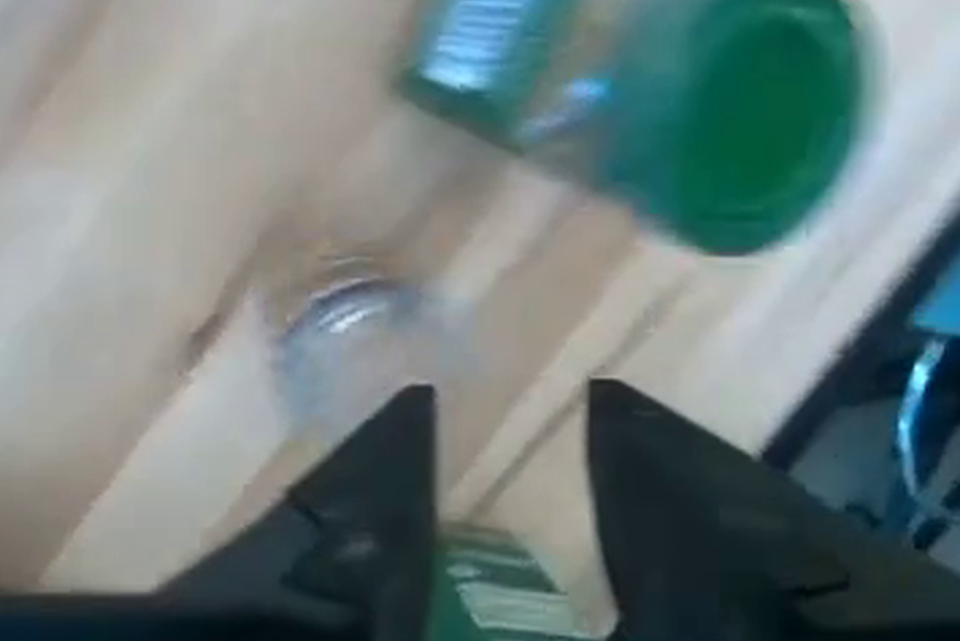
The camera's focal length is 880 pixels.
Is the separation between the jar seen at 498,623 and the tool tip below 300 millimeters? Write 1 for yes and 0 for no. 1
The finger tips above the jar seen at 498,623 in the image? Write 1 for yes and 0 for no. 1
